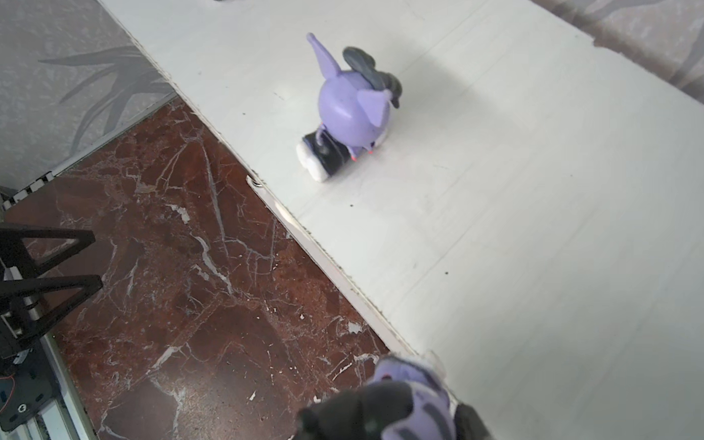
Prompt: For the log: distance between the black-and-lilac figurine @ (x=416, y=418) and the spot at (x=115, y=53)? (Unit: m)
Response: 0.81 m

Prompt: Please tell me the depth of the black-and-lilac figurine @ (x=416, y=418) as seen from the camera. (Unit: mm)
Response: 70 mm

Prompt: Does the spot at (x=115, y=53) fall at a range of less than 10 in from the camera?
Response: no

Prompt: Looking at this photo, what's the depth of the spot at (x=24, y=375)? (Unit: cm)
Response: 52 cm

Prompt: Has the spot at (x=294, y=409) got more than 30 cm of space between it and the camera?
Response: yes

